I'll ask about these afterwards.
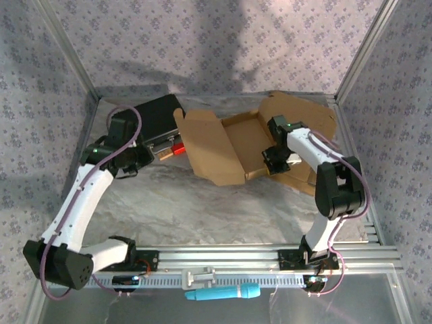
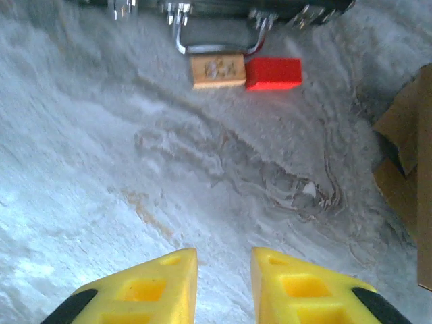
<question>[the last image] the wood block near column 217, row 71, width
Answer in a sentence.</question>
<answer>I'd estimate 34 millimeters.</answer>
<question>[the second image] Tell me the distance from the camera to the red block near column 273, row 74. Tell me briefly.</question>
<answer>289 millimeters from the camera.</answer>
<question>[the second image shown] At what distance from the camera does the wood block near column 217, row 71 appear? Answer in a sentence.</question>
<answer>I'd say 284 millimeters.</answer>
